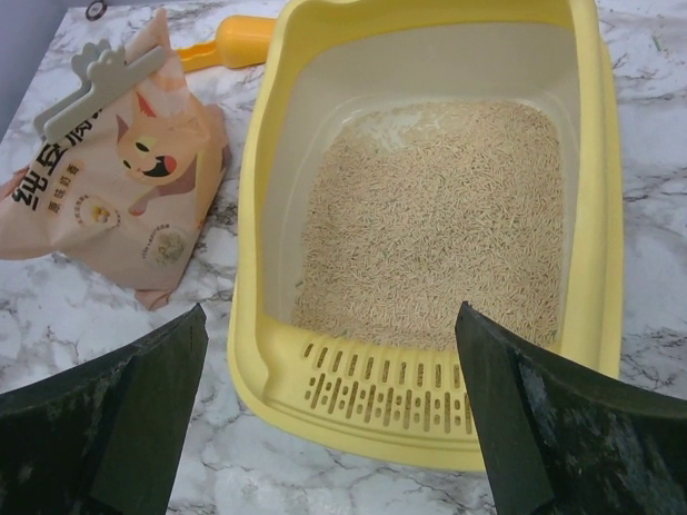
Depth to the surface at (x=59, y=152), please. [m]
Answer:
I'd say 0.349m.
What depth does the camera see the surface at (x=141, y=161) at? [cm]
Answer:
40.4cm from the camera.
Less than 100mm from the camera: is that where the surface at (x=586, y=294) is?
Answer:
Nope
